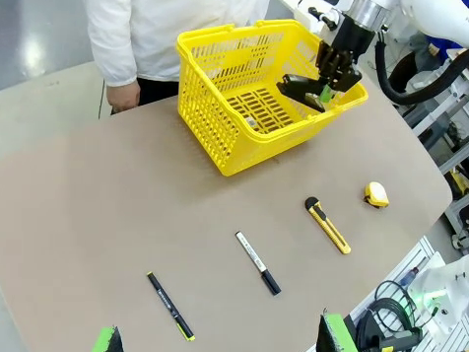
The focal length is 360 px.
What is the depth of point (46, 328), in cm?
51.8
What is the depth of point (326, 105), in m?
0.677
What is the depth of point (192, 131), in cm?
73.6
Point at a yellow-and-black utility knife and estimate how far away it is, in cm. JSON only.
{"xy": [328, 225], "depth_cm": 72.2}
